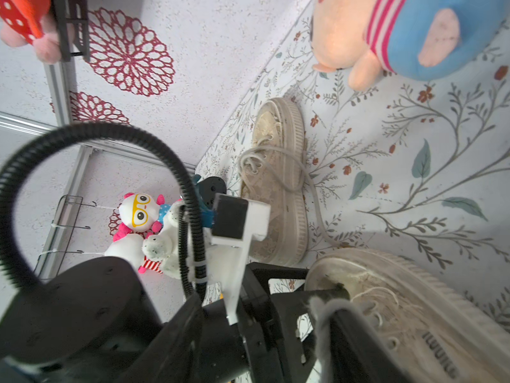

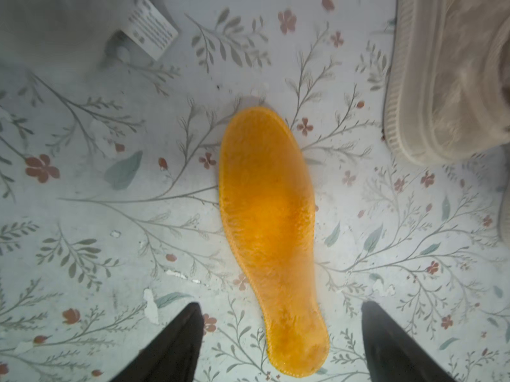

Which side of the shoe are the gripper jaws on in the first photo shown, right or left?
Left
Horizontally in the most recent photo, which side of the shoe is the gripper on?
Left
